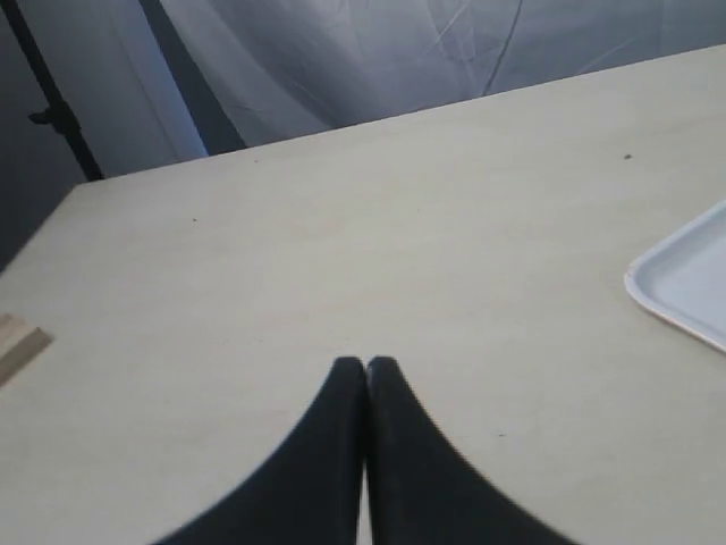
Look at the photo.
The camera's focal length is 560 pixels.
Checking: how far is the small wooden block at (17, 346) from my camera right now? 42.4cm
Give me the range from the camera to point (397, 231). 45.5cm
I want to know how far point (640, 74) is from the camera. 59.8cm
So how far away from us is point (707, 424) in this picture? 26.4cm
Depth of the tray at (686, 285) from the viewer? 33.7cm
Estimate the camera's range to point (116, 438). 34.3cm
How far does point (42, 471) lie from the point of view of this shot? 33.6cm
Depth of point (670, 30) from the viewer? 71.1cm
